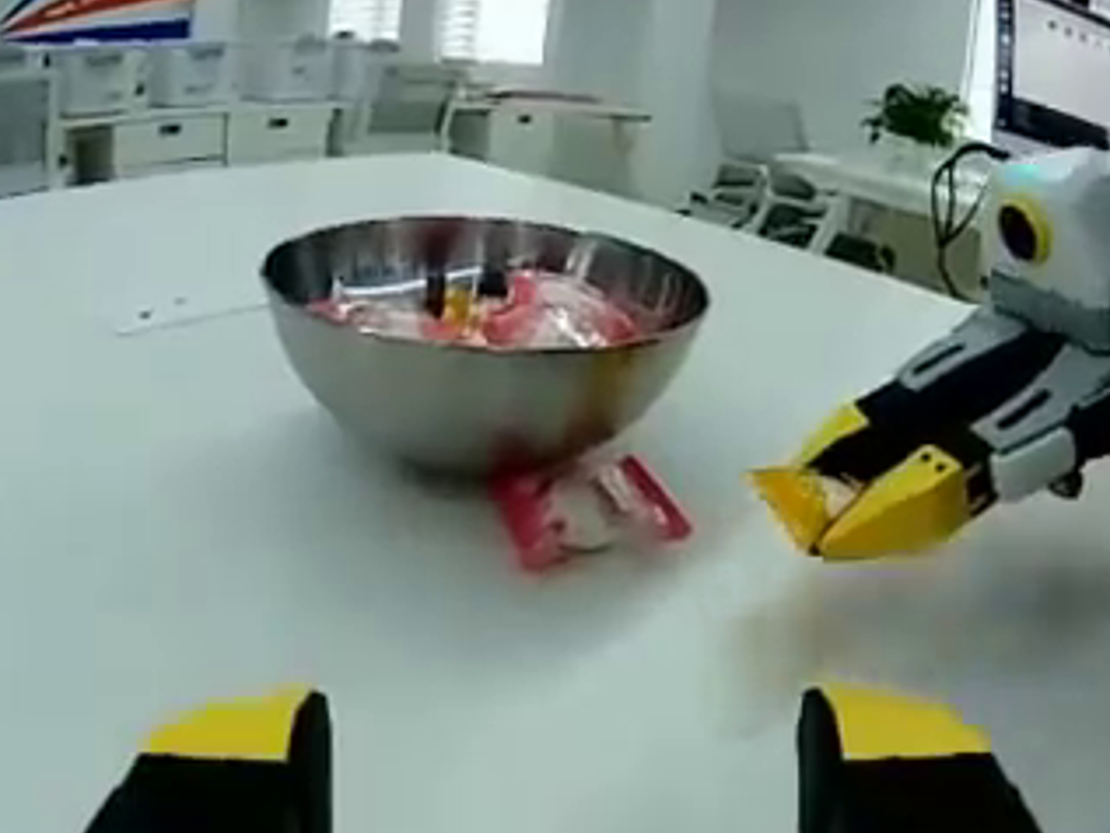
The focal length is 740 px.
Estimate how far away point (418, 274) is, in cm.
38.9
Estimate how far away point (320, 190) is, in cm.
91.9
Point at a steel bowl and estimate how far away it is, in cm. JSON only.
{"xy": [439, 404], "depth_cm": 25.6}
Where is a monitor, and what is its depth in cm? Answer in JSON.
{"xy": [1076, 71], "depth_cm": 78.8}
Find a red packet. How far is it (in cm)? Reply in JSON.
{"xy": [593, 505], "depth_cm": 28.5}
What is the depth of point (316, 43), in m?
2.389
